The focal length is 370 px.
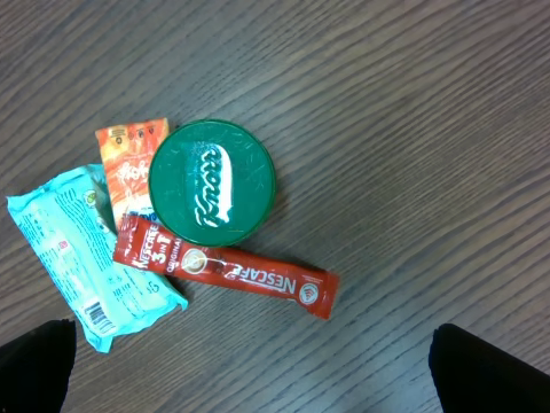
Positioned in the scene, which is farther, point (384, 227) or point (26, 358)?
point (384, 227)

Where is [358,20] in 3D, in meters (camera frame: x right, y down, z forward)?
(0.059, -0.132, 0.265)

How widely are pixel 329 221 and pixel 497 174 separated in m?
0.124

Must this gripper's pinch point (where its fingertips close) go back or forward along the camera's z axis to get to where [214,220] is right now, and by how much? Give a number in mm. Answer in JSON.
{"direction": "forward", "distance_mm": 96}

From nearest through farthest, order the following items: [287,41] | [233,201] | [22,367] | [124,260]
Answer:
[22,367]
[233,201]
[124,260]
[287,41]

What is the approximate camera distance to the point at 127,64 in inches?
10.46

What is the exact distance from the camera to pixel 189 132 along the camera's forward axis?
0.624ft

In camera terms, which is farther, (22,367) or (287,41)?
(287,41)

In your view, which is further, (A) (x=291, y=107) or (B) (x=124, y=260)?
(A) (x=291, y=107)

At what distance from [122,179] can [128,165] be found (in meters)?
0.010

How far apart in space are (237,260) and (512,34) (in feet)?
0.812

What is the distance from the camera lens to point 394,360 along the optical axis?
0.282m

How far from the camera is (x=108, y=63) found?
0.265 metres

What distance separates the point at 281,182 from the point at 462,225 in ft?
0.440

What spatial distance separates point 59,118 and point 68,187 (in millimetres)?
60

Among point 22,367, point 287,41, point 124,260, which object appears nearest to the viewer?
point 22,367

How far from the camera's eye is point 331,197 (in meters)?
0.273

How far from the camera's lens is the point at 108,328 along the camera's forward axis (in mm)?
259

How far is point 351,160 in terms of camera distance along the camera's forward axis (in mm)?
271

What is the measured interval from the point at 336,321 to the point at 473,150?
158mm

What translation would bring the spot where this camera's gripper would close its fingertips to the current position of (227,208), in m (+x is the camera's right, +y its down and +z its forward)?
(-0.019, -0.034, 0.095)

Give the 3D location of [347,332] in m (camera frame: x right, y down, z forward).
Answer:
(0.054, 0.093, 0.280)

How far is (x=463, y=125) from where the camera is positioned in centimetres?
27.0

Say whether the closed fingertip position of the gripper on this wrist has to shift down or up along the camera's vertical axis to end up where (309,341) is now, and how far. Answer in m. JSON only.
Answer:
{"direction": "down", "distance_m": 0.067}

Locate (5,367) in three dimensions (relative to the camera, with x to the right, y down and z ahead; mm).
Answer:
(-51, 31, 68)

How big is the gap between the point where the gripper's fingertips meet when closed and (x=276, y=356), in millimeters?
202

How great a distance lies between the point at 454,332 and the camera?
0.088m
